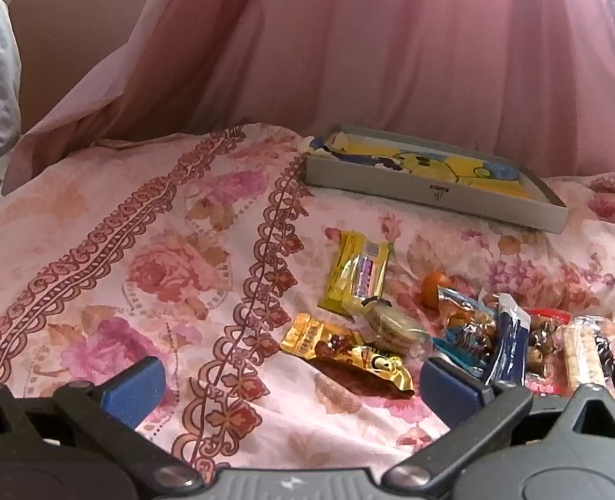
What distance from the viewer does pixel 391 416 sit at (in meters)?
0.253

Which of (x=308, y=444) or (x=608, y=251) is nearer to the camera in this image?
(x=308, y=444)

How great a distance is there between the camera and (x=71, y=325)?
0.841ft

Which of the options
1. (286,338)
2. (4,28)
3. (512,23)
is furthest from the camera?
(512,23)

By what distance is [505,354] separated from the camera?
0.303 meters

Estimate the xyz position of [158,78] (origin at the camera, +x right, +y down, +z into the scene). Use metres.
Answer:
(-0.257, -0.303, 0.620)

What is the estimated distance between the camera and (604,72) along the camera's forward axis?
52.4 cm

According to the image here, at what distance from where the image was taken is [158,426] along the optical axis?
0.688ft

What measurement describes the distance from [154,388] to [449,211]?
1.428ft

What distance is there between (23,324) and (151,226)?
0.192 metres

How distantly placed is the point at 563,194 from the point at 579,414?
23.68 inches

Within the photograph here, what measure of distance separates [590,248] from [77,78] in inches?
43.41

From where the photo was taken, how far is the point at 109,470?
0.177ft

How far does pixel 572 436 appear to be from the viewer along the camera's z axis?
0.062 m

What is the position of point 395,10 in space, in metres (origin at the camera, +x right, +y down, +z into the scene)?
(0.179, -0.476, 0.679)

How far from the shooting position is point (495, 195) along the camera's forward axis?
44.9 centimetres

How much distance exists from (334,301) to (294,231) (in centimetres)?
9.7

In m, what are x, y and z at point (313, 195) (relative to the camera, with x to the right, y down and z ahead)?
(0.007, -0.065, 0.479)

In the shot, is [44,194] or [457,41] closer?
[44,194]

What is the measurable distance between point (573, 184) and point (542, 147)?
0.204 m

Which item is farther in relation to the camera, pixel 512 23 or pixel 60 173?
pixel 512 23

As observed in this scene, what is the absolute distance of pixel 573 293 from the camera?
0.412 metres

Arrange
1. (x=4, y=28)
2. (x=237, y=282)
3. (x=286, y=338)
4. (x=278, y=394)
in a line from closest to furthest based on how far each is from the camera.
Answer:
(x=278, y=394) → (x=286, y=338) → (x=237, y=282) → (x=4, y=28)
